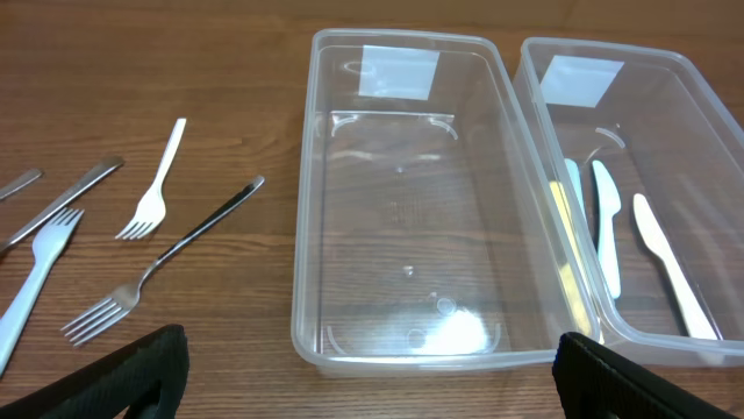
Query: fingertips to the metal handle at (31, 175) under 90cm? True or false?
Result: true
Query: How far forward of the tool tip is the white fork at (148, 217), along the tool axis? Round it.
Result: 24cm
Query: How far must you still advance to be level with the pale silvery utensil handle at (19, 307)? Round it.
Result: 16cm
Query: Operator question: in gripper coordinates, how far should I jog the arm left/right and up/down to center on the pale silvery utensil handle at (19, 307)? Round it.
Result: left: 28cm, down: 12cm
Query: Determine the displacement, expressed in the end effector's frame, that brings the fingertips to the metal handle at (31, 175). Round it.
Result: left: 33cm, down: 6cm, forward: 27cm
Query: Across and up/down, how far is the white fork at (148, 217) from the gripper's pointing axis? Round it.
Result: left: 21cm, down: 9cm
